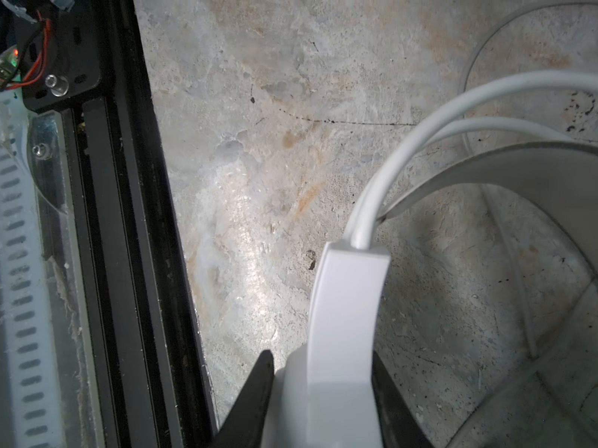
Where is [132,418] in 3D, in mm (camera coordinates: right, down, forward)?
(-117, 129, 190)

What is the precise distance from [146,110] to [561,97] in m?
0.299

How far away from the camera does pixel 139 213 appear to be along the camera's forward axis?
0.202m

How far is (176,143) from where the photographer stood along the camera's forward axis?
7.87 inches

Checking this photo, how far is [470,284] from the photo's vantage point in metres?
0.152

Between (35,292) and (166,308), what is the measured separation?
0.105 m

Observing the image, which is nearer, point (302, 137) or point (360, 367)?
point (360, 367)

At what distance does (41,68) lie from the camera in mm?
210

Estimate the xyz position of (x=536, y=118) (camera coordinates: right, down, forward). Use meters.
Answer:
(0.155, -0.065, 0.151)

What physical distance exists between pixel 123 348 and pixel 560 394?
28.7cm

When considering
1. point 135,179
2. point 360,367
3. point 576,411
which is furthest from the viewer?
point 135,179

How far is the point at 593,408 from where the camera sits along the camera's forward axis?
13.5 centimetres

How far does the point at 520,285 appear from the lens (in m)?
0.147

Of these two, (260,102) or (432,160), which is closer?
(432,160)

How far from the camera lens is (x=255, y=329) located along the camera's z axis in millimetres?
177

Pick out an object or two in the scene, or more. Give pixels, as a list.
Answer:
- headband (589, 186)

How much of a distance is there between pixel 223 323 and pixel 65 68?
0.726ft

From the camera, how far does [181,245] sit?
0.196 m
